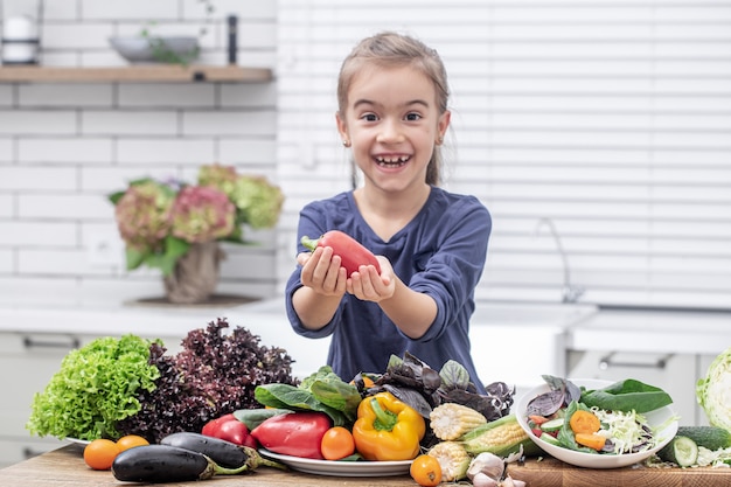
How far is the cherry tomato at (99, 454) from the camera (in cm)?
173.9
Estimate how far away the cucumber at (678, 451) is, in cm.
169.2
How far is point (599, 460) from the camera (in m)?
1.66
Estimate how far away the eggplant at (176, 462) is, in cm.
166.5
